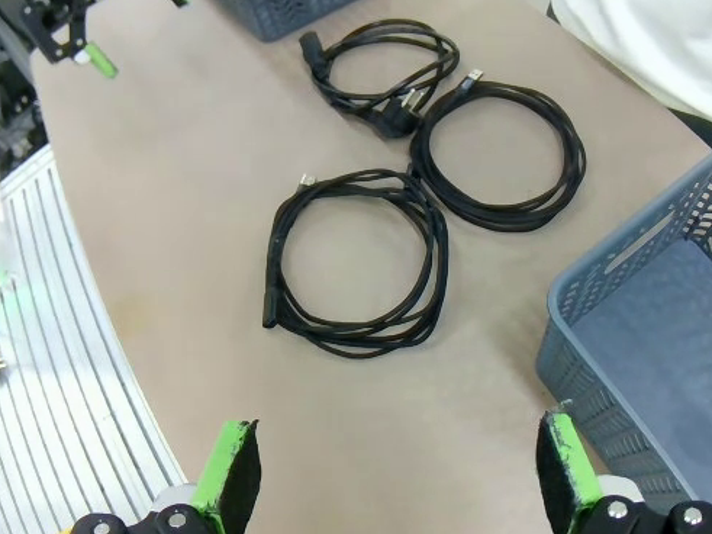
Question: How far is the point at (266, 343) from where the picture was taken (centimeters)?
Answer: approx. 44.0 cm

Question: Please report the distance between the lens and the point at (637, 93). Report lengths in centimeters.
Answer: approx. 49.8 cm

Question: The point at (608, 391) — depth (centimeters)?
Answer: approx. 26.5 cm

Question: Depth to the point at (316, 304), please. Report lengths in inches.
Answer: approx. 17.6 in

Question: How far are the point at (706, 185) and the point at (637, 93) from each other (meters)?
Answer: approx. 0.208 m

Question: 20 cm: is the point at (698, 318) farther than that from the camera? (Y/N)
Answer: Y

